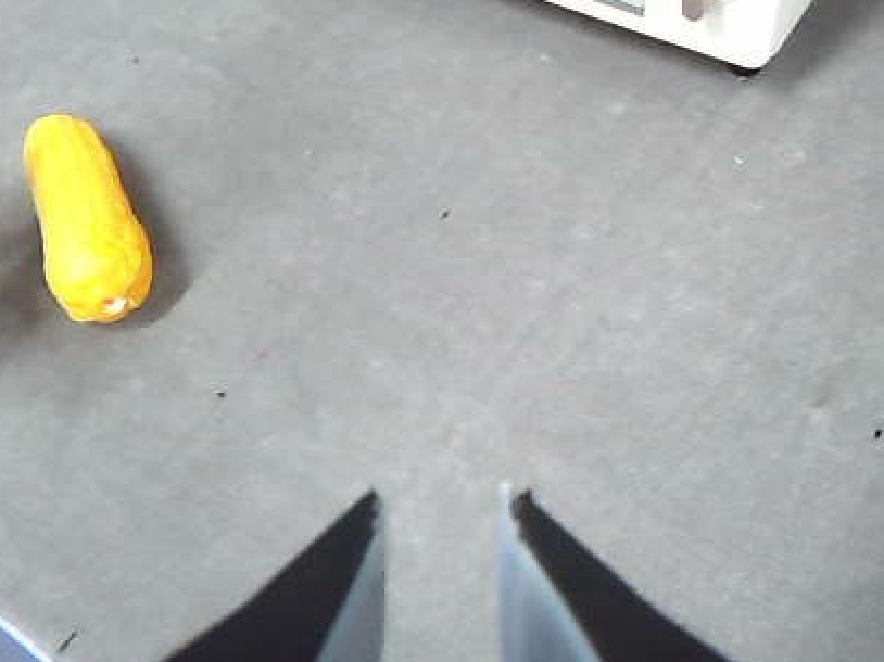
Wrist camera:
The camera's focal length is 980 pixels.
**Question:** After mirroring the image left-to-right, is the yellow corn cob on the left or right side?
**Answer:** right

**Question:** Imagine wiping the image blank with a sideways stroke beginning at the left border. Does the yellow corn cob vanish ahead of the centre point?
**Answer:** yes

